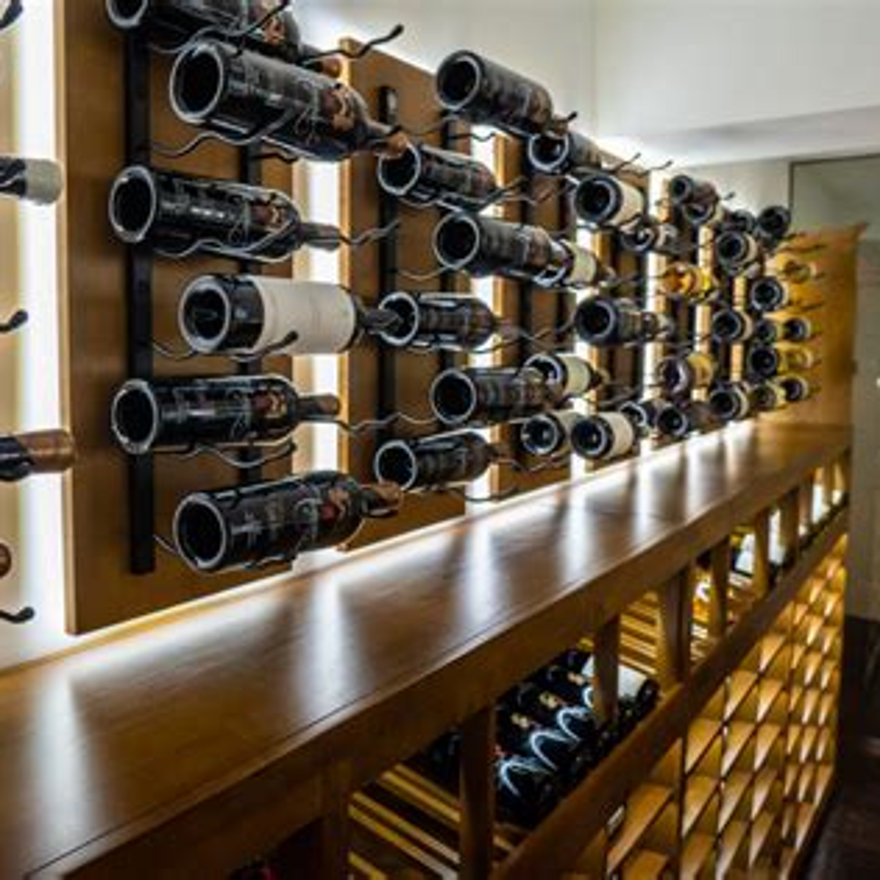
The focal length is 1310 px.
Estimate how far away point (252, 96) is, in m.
1.115
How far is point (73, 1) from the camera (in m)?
1.095
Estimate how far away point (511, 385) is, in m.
1.520
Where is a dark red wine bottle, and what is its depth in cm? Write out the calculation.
Location: (277, 104)
Edges: (174, 71), (407, 146)
Size in the image = √((407 − 174)² + (146 − 71)²) = 245 px
Physical size ≈ 21.4 cm
Depth = focal length × physical size ÷ size in the image = 1310 × 21.4 ÷ 245 = 114.4 cm
